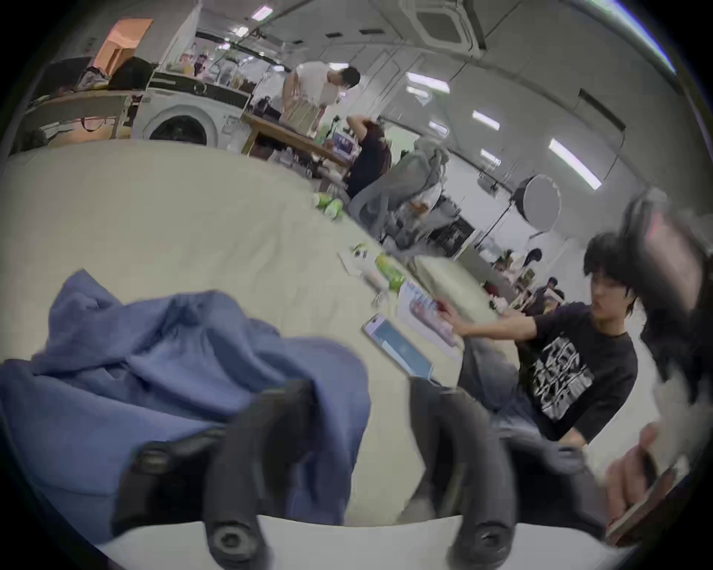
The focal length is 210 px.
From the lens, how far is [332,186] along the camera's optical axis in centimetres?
114.3

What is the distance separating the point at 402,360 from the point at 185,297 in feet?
1.10

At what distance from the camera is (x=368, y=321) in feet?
1.26

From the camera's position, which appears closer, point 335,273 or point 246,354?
point 246,354

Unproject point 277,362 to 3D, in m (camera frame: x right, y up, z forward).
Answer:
(-0.071, -0.068, 0.172)

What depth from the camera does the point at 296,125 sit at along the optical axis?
1050 millimetres

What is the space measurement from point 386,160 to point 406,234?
0.95m

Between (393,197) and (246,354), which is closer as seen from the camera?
(246,354)

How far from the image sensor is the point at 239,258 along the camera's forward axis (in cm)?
30.0

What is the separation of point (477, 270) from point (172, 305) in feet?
10.97

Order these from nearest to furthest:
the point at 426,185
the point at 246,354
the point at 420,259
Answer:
the point at 246,354, the point at 426,185, the point at 420,259

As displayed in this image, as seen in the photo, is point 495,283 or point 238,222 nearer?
point 238,222

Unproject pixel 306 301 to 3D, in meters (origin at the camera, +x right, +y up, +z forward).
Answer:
(-0.080, -0.024, 0.325)

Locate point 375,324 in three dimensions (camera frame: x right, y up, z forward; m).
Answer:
(0.034, -0.071, 0.382)

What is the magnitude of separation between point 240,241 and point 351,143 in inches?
73.26

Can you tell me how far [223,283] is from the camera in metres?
0.25

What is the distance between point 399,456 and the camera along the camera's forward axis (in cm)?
20.5

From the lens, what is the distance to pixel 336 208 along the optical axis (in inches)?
28.91

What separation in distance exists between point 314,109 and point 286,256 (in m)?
1.25

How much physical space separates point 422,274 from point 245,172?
4.174 feet

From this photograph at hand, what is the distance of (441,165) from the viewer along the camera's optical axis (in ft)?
3.36

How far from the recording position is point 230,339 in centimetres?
16.6

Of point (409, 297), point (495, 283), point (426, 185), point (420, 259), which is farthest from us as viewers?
point (495, 283)
